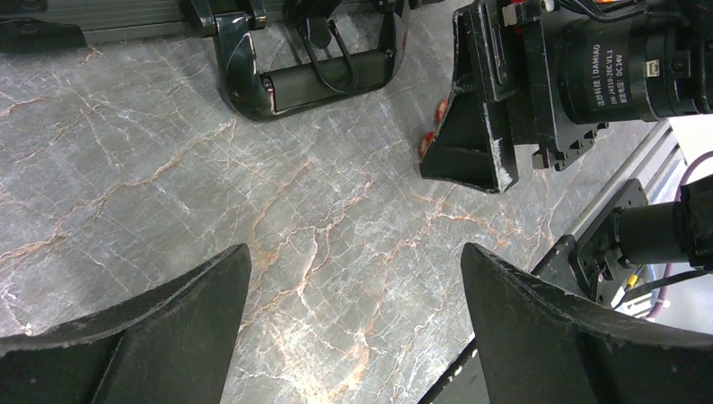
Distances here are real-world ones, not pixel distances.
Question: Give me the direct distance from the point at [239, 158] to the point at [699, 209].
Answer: Roughly 395mm.

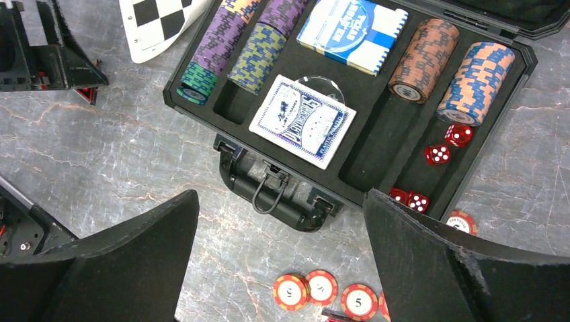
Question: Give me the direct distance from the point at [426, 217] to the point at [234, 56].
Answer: Roughly 280mm.

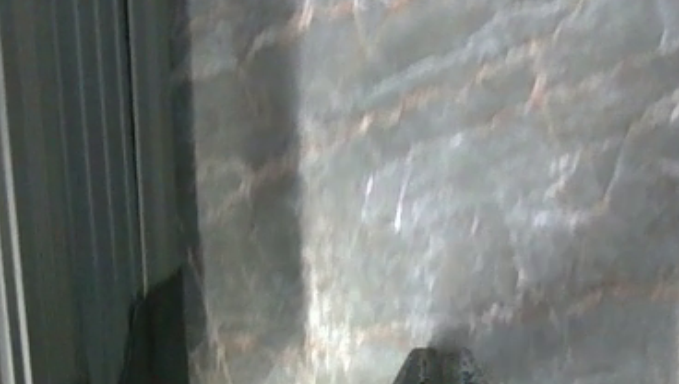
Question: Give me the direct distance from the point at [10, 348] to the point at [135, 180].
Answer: Roughly 36mm.

